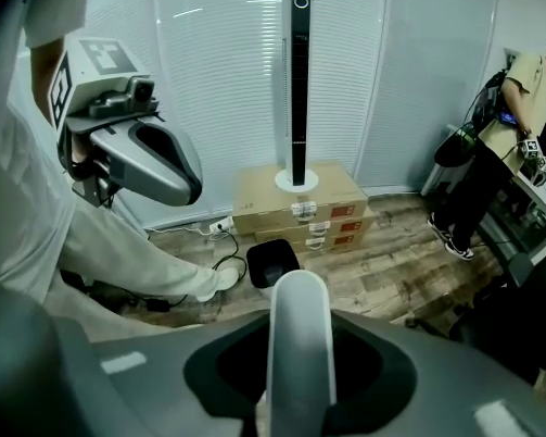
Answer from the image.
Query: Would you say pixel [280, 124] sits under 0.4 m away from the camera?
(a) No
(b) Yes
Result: (a)
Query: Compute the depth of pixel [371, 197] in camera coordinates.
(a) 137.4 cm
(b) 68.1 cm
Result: (a)
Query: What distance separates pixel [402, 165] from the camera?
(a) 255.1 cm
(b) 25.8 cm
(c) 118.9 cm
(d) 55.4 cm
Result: (c)
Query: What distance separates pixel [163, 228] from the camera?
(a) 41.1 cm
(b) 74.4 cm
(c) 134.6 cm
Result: (c)
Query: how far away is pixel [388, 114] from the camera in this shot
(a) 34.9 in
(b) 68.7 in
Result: (a)
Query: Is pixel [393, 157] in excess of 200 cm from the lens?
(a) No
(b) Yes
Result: (a)
